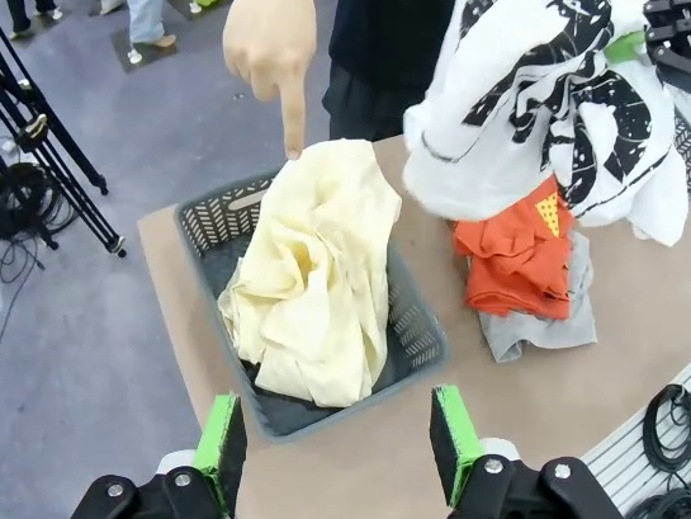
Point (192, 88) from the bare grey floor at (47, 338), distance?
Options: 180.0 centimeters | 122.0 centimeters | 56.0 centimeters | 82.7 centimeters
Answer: 122.0 centimeters
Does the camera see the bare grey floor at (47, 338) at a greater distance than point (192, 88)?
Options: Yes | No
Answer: No
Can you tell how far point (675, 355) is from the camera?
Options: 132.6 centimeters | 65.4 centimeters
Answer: 65.4 centimeters
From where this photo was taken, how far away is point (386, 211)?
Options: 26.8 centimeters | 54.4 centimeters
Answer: 54.4 centimeters
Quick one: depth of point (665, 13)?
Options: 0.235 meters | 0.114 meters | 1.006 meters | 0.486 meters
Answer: 0.235 meters
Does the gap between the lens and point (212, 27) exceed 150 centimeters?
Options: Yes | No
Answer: Yes
